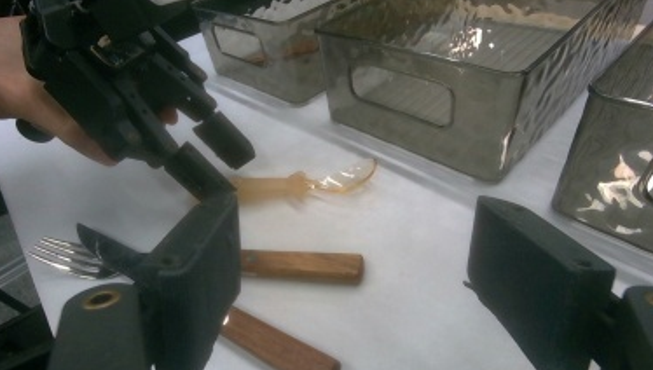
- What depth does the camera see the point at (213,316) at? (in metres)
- That's 0.077 m.
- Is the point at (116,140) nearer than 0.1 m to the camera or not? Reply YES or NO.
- NO
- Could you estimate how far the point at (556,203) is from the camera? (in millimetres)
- Roughly 215 mm from the viewpoint.
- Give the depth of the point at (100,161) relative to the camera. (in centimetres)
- That's 22.3 cm.
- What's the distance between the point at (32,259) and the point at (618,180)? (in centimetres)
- Roughly 34.3 cm in a straight line.
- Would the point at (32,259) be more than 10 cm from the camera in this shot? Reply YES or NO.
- YES
